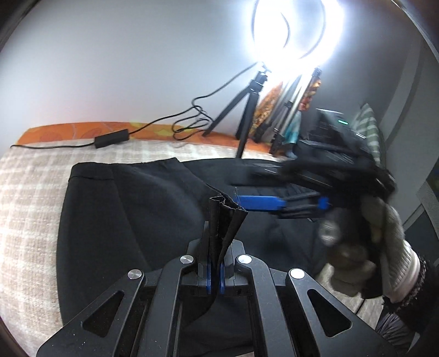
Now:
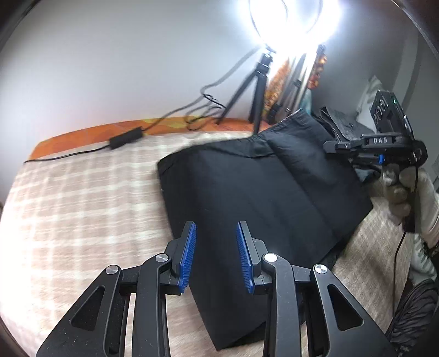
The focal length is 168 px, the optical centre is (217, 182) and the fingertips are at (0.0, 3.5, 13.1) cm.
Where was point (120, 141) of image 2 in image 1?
[105, 140]
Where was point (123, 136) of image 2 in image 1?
[109, 136]
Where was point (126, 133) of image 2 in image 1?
[112, 134]
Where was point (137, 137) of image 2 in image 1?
[122, 140]
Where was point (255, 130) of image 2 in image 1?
[240, 148]
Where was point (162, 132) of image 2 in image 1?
[148, 138]
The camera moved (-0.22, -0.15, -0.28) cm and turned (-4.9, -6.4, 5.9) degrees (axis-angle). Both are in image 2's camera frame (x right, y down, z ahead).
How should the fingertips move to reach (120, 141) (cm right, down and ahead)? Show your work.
Match in image 1: (105, 140)
Lens distortion: too large to triangulate
Depth: about 25.5 cm
Right of the camera: about -17.1 cm
Down from the camera: about -7.3 cm
From the fingertips = (right, down, depth) - fingertips = (-17.1, -7.3, 25.5) - (0.0, 3.5, 13.1) = (-17.1, -10.8, 12.4) cm
Would the fingertips close on that exact spot? no
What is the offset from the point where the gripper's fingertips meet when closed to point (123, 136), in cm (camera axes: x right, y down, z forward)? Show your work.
Match in image 1: (109, 136)
Lens distortion: too large to triangulate
Depth: about 25.8 cm
Right of the camera: about -16.7 cm
Down from the camera: about -8.2 cm
From the fingertips = (right, down, depth) - fingertips = (-16.7, -8.2, 25.8) - (0.0, 3.5, 13.1) = (-16.7, -11.7, 12.7) cm
Would the fingertips close on that exact spot? no
